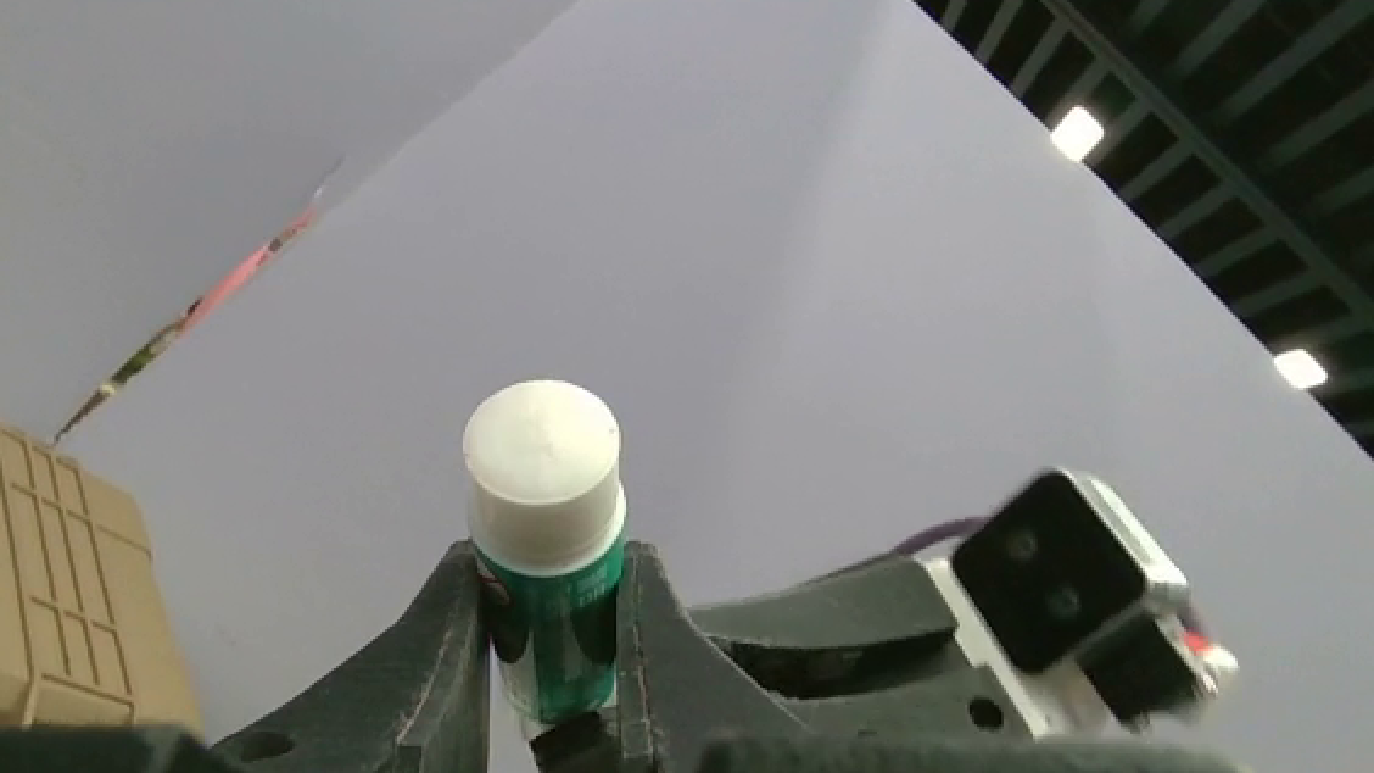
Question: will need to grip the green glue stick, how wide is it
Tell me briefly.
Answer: The green glue stick: about 19 millimeters.

